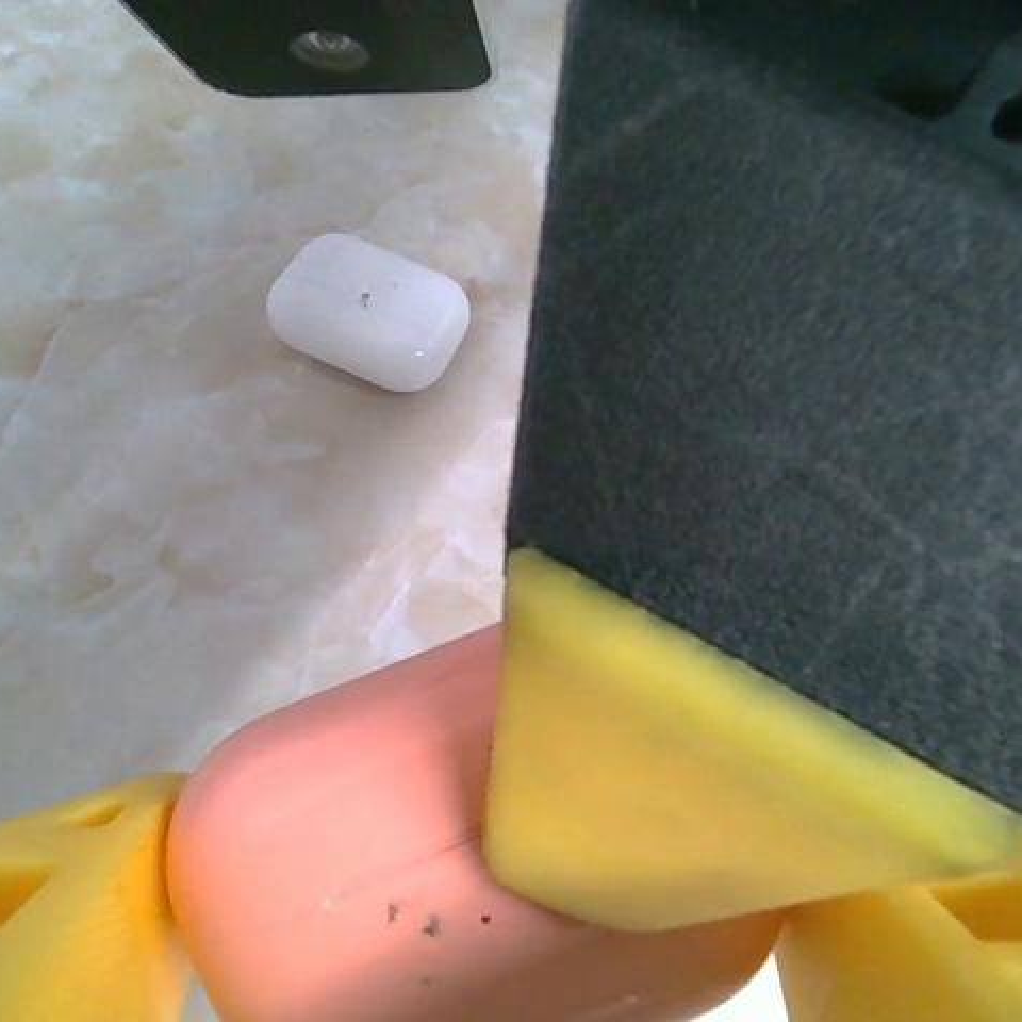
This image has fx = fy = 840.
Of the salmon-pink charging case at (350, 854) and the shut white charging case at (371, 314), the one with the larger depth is the shut white charging case.
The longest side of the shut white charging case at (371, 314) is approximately sixty millimetres.
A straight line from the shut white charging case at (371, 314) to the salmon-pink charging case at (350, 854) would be two hundred three millimetres long.
